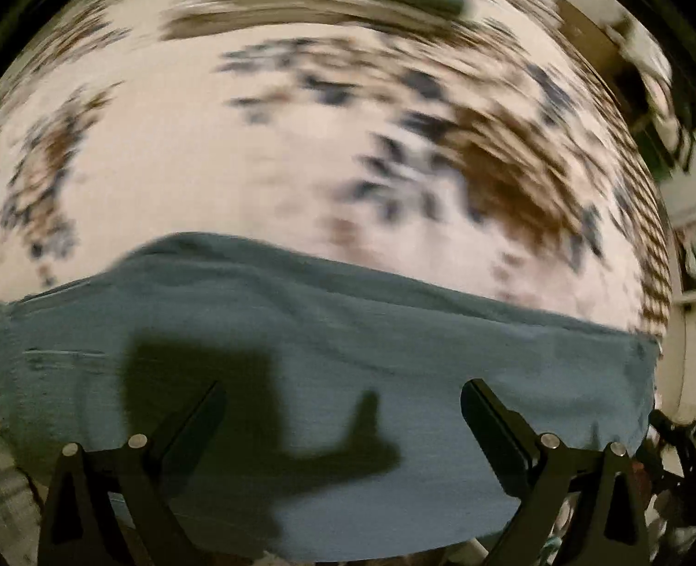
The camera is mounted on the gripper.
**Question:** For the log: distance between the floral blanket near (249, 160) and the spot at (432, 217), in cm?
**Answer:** 16.1 centimeters

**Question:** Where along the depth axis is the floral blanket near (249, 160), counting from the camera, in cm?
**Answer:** 20.8 centimeters

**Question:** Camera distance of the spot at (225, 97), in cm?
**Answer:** 20.0 centimeters

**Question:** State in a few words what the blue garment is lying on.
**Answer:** A floral-patterned fabric

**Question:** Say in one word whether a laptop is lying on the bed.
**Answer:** No

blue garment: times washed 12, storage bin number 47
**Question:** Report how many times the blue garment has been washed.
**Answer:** The blue garment has been washed 12 times.

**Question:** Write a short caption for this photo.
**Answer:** Robot grippers over folded jeans

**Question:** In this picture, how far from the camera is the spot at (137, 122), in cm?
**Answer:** 18.7 centimeters

